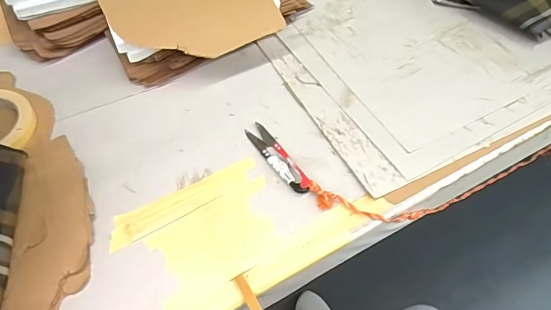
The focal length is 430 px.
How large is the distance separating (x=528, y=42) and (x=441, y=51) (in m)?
0.107

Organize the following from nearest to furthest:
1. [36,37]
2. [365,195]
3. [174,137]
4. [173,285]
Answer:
[173,285] → [365,195] → [174,137] → [36,37]

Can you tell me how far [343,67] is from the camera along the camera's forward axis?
21.25 inches

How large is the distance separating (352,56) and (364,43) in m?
0.029

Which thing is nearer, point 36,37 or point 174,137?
point 174,137

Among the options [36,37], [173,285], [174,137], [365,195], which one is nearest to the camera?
[173,285]

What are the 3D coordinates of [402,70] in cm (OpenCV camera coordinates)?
(15.6, -10.4, 53.0)

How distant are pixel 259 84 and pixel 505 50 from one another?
1.027ft

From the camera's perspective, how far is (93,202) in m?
0.438

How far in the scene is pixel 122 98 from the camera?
1.706ft

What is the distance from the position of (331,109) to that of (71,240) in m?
0.306

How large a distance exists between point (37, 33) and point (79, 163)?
0.679ft

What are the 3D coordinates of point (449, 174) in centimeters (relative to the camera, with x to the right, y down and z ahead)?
(18.1, 2.1, 44.6)

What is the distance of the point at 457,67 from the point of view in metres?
0.530

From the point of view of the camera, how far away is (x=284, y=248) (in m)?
0.409

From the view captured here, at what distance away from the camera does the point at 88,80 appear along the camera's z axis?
537mm

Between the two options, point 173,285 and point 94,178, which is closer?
point 173,285

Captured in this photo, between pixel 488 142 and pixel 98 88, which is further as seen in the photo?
pixel 98 88

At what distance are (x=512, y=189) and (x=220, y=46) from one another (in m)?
1.106

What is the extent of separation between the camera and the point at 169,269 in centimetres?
39.7

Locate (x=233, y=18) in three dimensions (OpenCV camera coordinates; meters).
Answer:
(-0.050, -0.165, 0.521)

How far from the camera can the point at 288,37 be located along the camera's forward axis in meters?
0.574

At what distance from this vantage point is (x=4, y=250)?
0.386 meters
